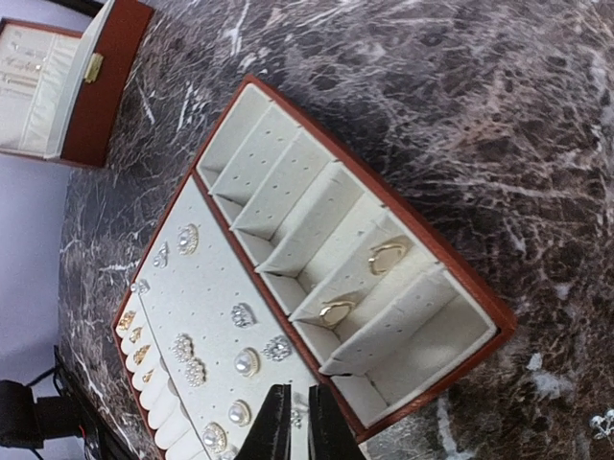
Using depth, how far is pixel column 568, row 172 from pixel column 231, row 370 (cm)? Answer in JSON. -> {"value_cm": 15.1}
How much farther from the camera is pixel column 171, row 313 than pixel column 568, row 172 (cm)? Answer in JSON. -> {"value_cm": 8.6}
i need the depth for pixel column 551, row 298
In cm, please. Answer in JSON. -> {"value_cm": 8.1}
How far is pixel column 176, row 55 from me, looking through this camera (cm)? Answer in JSON. -> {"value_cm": 26.3}
Give me the depth of pixel column 534, row 268. In cm, please. Answer in JSON. -> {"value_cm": 8.6}
how far away is pixel column 231, row 370 from the camera in this shot
In cm, please. Answer in JSON. -> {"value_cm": 13.2}
